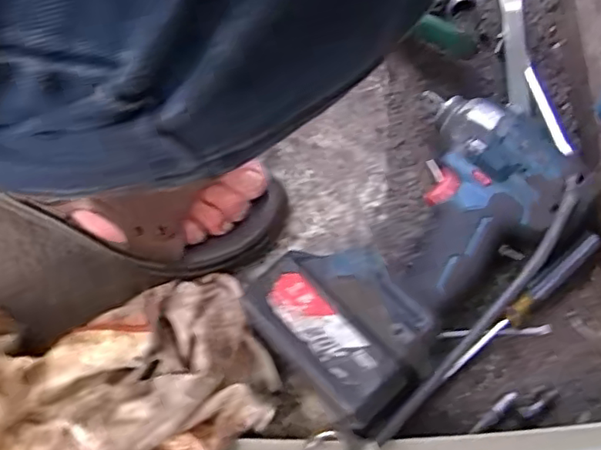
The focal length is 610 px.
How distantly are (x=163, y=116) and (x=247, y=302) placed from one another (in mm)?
266

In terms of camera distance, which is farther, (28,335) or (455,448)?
(28,335)

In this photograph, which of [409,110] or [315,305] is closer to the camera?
[315,305]

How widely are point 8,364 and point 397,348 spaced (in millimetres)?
260

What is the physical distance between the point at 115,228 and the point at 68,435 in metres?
0.14

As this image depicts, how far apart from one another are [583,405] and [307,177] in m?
0.27

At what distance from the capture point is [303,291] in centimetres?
39.1

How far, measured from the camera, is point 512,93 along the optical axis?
0.50 m

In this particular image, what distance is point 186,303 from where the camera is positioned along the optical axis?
0.45 metres

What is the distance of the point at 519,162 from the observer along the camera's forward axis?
1.393 ft

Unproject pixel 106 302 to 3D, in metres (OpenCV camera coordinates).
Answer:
(-0.138, 0.056, 0.484)

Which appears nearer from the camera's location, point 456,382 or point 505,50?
point 456,382

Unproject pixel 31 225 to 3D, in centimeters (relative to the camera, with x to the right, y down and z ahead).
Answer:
(-20.2, -0.2, 51.2)

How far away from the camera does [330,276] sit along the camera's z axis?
1.306ft

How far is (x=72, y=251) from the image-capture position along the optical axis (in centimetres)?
50.0

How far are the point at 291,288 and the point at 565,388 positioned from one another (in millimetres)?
208

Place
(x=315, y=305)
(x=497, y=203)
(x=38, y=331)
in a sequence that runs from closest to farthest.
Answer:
(x=315, y=305) → (x=497, y=203) → (x=38, y=331)

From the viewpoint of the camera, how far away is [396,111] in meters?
0.53

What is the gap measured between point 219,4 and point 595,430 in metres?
0.36

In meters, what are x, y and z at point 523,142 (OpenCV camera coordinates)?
(0.165, -0.061, 0.433)

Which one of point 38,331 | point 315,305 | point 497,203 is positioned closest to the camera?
point 315,305

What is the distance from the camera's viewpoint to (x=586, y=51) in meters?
0.48

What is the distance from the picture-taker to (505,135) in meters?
0.43
